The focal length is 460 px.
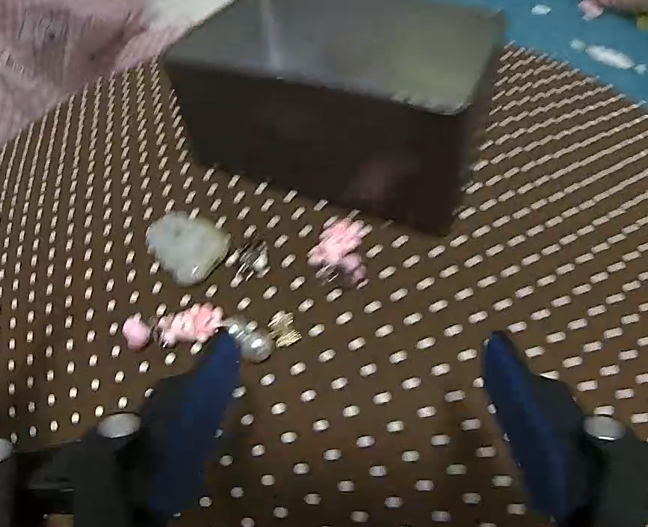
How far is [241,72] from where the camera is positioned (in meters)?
0.174

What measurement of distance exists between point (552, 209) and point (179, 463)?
0.643 feet

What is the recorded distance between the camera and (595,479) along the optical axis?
6.0 cm

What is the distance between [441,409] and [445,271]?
6.0 centimetres

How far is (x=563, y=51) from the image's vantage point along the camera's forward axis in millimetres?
786

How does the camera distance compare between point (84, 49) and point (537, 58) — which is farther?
point (84, 49)

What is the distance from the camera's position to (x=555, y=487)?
6.2 centimetres

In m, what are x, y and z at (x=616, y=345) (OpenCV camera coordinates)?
(0.117, 0.036, 0.158)

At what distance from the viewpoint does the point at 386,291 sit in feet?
0.613

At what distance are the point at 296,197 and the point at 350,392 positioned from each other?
0.101m

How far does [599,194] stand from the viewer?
0.204m

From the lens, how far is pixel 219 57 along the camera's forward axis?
183 millimetres

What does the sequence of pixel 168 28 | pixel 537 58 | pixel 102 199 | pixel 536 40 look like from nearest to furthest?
pixel 102 199, pixel 537 58, pixel 536 40, pixel 168 28

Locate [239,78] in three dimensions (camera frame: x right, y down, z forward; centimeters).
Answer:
(-3.6, -7.5, 17.7)

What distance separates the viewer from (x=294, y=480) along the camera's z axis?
0.146 m

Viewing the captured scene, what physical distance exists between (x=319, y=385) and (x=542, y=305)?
0.095 m

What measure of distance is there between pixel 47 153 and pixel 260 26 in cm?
17.9

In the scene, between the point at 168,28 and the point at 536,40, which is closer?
the point at 536,40

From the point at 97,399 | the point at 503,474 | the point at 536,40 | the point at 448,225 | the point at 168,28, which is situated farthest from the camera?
the point at 168,28

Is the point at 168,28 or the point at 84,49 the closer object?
the point at 84,49

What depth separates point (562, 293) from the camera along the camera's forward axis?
0.577ft

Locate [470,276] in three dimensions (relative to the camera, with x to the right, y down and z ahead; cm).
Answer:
(6.1, 0.6, 18.7)

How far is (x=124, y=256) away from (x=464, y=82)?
171 millimetres
